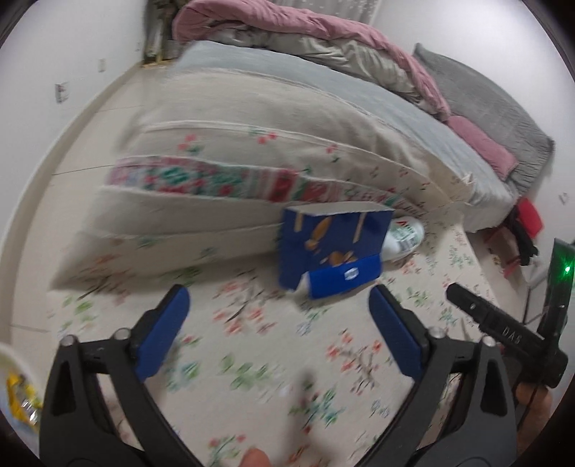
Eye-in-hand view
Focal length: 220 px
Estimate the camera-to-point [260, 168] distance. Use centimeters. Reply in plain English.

I'd say 13.1cm.

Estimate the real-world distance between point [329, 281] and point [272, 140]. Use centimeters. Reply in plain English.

Roughly 11.6cm in a straight line.

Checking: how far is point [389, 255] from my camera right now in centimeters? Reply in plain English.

About 20.8cm from the camera.

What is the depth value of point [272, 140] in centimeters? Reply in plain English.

Depth: 13.3cm.

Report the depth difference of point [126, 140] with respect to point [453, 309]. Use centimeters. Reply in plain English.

Just about 51.2cm.

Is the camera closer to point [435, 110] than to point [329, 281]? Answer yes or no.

No.

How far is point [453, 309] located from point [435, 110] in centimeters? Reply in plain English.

I'd say 143.0cm.

